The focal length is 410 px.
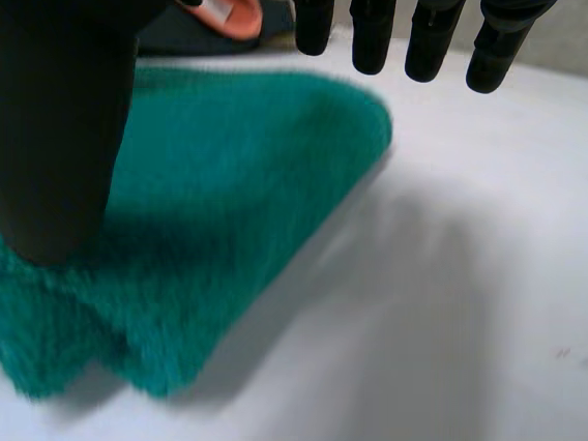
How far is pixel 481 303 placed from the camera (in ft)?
0.54

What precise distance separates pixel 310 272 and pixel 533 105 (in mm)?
341

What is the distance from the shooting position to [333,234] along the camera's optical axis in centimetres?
19.7

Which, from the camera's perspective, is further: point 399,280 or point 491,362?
point 399,280

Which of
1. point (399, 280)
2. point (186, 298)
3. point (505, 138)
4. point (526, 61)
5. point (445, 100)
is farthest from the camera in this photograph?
point (526, 61)

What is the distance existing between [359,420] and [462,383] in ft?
0.12

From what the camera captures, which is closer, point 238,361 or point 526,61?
point 238,361

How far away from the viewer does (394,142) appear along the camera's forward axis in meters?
0.29

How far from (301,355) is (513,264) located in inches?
4.31

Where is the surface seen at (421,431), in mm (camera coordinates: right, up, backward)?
(38, -63, -121)

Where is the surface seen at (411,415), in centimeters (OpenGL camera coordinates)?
(3.6, -6.0, -12.5)

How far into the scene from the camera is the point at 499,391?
0.13 m

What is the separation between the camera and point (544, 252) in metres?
0.19

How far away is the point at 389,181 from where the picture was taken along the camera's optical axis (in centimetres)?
24.2

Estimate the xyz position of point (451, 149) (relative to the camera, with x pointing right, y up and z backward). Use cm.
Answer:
(11.1, 5.0, -28.5)

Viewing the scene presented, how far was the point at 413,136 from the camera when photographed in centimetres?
30.1

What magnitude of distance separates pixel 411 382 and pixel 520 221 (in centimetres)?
12.5

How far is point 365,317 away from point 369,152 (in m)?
0.11

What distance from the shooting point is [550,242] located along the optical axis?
0.653ft

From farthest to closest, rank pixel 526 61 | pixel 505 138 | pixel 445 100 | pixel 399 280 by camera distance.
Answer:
pixel 526 61 → pixel 445 100 → pixel 505 138 → pixel 399 280

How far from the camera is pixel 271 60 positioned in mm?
456

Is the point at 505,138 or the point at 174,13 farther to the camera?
the point at 174,13

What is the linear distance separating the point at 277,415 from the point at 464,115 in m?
0.31
